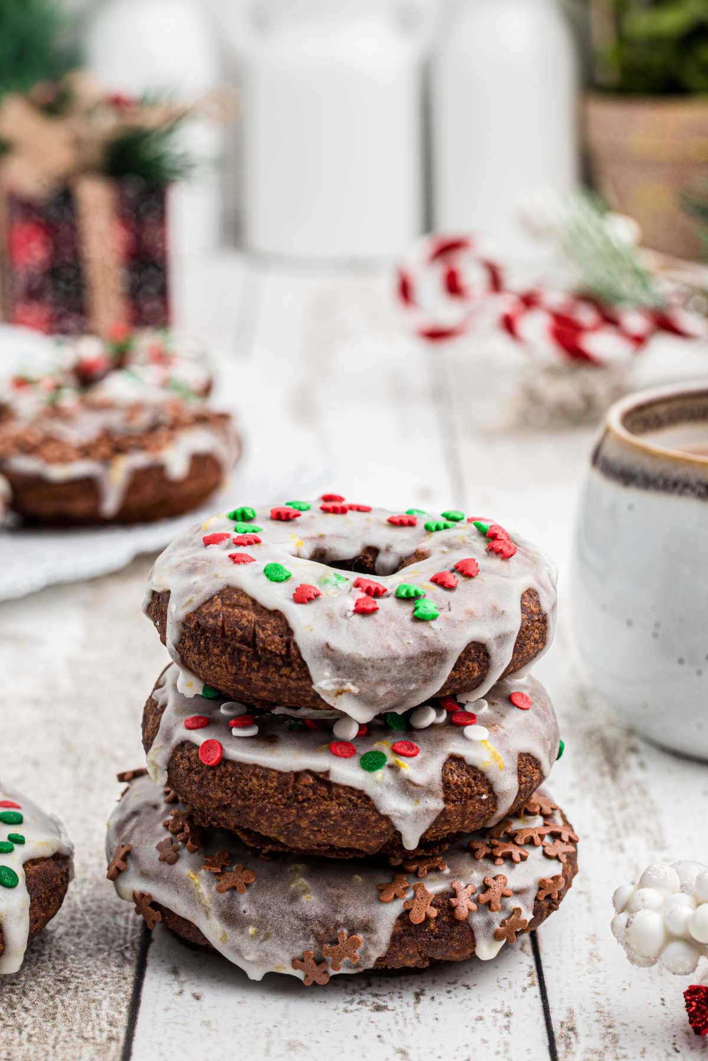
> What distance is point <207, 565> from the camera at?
Point <207, 565> has a depth from the camera of 0.377m.
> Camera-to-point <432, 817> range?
The distance between the camera and point <432, 817> comes out to 0.370m.
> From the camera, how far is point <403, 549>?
The camera sees point <403, 549> at a depth of 0.401m.
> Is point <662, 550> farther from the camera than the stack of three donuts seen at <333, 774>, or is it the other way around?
Of point <662, 550> and the stack of three donuts seen at <333, 774>, the more distant from the viewpoint is point <662, 550>.
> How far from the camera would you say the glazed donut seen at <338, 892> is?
From the lens, the glazed donut seen at <338, 892> is about 0.376m away.
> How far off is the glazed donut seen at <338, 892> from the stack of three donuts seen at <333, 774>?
The real-world distance between the stack of three donuts seen at <333, 774> and the glazed donut seen at <338, 892> is approximately 0.025m.
